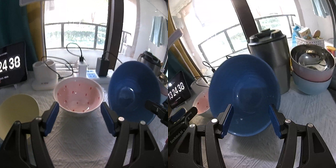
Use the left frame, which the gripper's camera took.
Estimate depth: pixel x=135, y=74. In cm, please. 19.1 centimeters
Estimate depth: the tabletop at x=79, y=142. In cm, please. 13.7 centimeters
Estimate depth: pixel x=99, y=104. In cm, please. 15.6 centimeters
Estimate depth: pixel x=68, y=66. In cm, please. 35.0 centimeters
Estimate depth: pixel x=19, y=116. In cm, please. 13.8 centimeters
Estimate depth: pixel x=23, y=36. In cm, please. 19.8 centimeters
